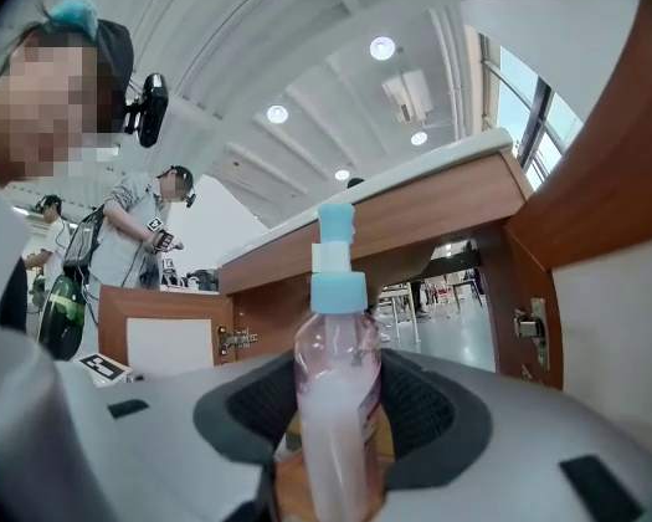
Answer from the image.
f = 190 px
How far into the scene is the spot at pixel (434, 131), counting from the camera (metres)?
Approx. 4.802 m.

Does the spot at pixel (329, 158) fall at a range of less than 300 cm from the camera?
No.

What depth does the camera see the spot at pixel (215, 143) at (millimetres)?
Approx. 1979 mm.

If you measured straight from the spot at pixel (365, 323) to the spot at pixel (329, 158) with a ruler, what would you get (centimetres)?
Approx. 772.3 cm.

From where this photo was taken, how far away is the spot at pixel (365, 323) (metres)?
Approx. 0.083 m.

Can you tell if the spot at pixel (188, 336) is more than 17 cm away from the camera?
Yes.

